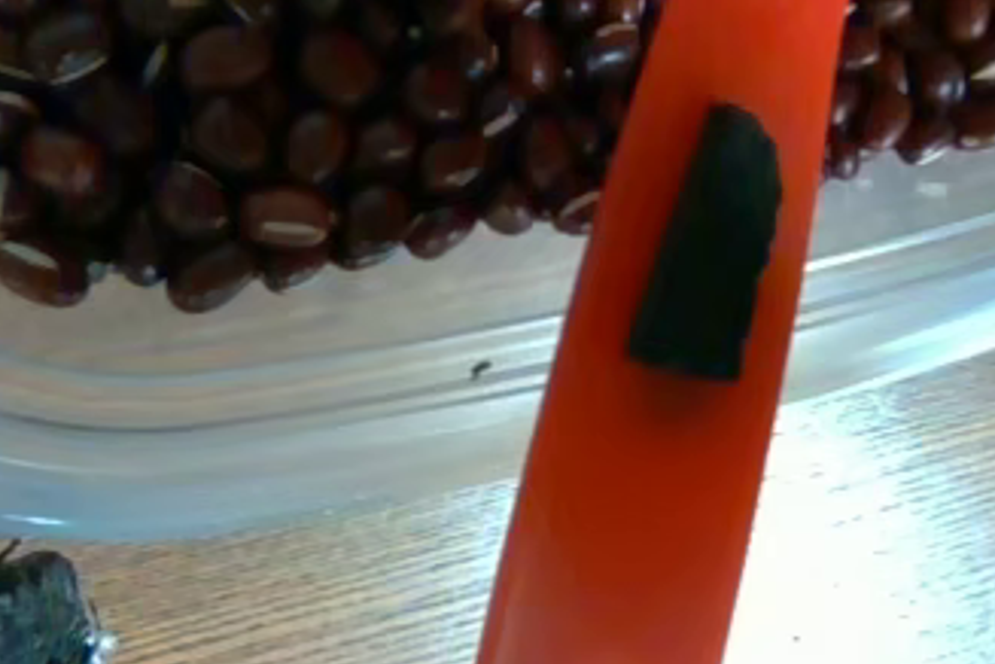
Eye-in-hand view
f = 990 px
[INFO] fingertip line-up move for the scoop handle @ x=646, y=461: Right 1 centimetre, then up 3 centimetres.
